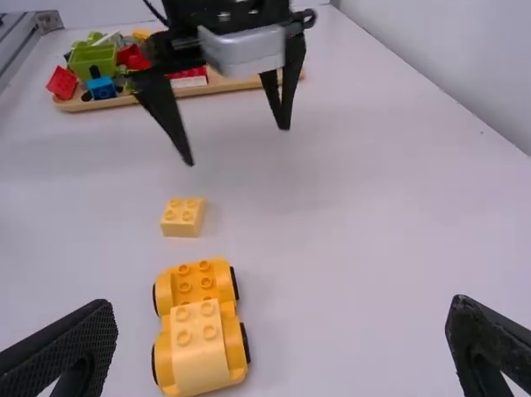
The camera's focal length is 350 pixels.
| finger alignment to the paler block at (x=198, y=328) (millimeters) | 50 left and 99 down |
